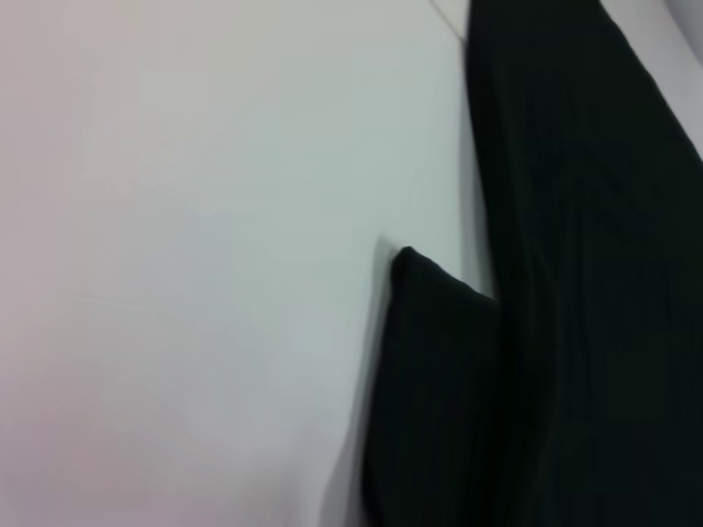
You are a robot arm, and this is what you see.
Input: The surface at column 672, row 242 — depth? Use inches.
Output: 22.1 in
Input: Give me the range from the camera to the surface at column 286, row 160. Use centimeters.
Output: 24.6 cm
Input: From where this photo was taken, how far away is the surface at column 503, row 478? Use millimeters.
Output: 277 mm
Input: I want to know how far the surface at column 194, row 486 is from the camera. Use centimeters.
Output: 17.7 cm
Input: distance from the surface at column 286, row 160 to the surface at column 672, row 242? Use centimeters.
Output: 43.1 cm
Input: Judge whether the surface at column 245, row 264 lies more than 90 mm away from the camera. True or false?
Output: true
